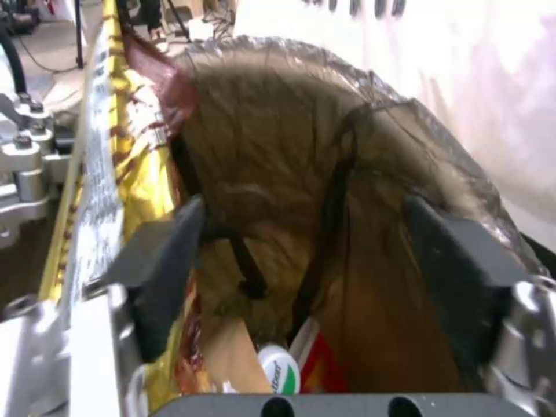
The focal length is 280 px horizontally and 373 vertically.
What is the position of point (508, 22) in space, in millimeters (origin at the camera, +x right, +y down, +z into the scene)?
(229, -139, 282)

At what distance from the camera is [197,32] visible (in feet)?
5.847

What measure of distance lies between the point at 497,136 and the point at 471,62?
6.9 centimetres

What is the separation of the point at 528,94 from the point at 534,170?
5.9 centimetres

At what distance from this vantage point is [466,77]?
0.324 m

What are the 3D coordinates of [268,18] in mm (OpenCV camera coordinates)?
(-27, -347, 691)

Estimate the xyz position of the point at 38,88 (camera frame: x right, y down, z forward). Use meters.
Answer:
(-1.268, -0.469, 1.477)

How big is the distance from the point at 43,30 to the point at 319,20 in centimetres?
265.9

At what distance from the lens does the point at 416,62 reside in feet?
1.227

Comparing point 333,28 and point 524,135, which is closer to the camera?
point 524,135

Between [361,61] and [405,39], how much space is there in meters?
0.089

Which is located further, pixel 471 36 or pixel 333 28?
pixel 333 28

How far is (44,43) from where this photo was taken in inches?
78.36

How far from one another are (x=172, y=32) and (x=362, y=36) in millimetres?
1897

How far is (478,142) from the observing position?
1.084ft

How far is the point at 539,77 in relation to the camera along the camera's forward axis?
0.885 ft

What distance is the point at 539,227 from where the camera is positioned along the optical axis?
0.300 meters

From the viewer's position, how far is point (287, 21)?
627 millimetres

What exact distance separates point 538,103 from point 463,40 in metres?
0.092

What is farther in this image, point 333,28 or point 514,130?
point 333,28

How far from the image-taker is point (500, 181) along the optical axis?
0.322m
